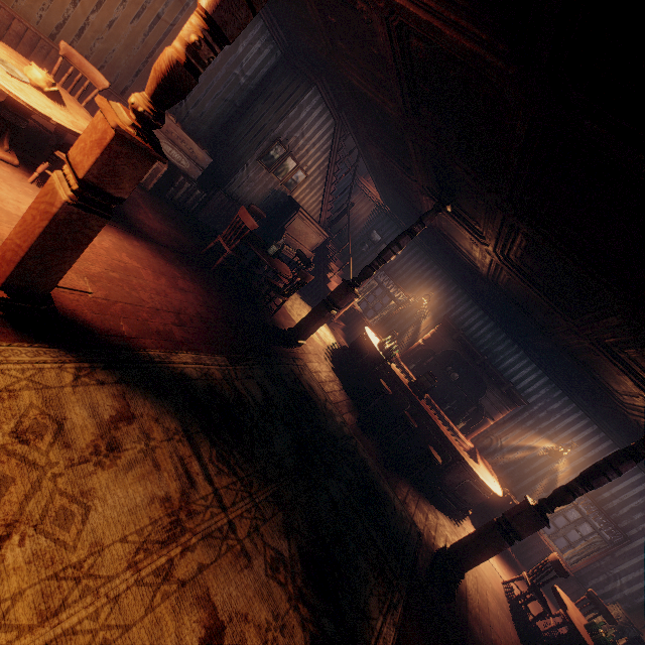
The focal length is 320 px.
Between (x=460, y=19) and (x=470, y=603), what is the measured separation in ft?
23.1

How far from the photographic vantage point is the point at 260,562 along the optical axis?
253 cm

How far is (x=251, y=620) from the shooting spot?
7.14ft

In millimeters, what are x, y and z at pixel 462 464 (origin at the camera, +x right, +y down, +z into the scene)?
(3003, 3046, 6938)

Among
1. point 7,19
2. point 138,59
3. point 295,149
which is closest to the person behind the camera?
point 7,19

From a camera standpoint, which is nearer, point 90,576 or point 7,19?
point 90,576

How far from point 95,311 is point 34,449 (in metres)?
1.50

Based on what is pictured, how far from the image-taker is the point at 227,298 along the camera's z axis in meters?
5.59

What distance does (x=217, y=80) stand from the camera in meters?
6.63

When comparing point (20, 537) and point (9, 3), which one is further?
point (9, 3)

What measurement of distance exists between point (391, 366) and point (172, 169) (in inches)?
252

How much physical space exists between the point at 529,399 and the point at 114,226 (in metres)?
10.3

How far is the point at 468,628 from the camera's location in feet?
14.0

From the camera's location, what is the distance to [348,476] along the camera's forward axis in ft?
14.8

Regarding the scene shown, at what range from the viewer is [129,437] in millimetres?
2400

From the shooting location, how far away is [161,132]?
6.02 metres

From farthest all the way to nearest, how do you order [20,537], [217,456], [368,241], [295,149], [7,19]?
[368,241], [295,149], [7,19], [217,456], [20,537]

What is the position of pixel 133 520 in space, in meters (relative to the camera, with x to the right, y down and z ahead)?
(-1.20, 1.26, 2.04)

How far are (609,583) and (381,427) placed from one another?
6.95 metres

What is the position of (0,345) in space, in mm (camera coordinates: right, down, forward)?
(-2165, 152, 2168)

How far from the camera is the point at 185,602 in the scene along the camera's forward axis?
1959 millimetres

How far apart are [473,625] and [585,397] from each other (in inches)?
246
